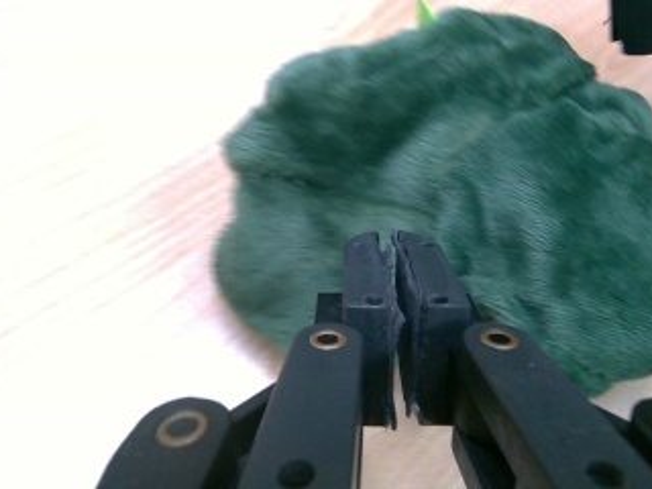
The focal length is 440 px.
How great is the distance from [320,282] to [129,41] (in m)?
0.182

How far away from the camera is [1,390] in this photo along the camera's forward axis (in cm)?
14.1

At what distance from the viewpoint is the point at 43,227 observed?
16.9 centimetres

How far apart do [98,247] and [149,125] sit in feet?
0.205

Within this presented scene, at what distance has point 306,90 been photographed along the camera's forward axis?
11.9 centimetres

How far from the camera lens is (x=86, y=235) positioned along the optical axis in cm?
16.9

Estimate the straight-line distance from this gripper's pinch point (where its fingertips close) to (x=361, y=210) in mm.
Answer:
32

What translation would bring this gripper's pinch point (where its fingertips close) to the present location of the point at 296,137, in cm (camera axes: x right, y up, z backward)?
(-2.2, 3.7, -0.8)

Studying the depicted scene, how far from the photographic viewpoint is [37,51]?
21.1 cm

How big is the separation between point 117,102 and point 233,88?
0.052 meters

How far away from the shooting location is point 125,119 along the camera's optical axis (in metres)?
0.198

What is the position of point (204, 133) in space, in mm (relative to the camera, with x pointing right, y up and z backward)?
(-54, 50, -200)

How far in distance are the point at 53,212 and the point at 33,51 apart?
9.4 centimetres

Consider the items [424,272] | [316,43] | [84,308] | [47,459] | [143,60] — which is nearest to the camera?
[424,272]

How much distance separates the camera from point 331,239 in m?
0.116

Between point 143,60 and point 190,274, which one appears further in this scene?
point 143,60

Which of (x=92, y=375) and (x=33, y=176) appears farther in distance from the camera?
(x=33, y=176)

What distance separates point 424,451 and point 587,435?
109mm

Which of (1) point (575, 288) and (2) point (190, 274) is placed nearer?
(1) point (575, 288)

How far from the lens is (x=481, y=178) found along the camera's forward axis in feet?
0.464

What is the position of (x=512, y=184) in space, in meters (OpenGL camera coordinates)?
(0.060, 0.019, -0.140)

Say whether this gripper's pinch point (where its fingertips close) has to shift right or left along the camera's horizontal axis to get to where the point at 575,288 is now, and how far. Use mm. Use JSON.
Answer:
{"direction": "right", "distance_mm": 64}

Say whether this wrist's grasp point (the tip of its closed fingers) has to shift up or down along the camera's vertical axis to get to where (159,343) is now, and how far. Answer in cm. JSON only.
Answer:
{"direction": "down", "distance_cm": 2.6}

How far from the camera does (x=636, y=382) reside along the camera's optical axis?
16.4 cm

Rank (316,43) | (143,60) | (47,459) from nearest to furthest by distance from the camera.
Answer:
(47,459)
(143,60)
(316,43)

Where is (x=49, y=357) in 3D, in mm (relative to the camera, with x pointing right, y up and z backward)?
(-90, -37, -147)

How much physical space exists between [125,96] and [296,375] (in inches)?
7.44
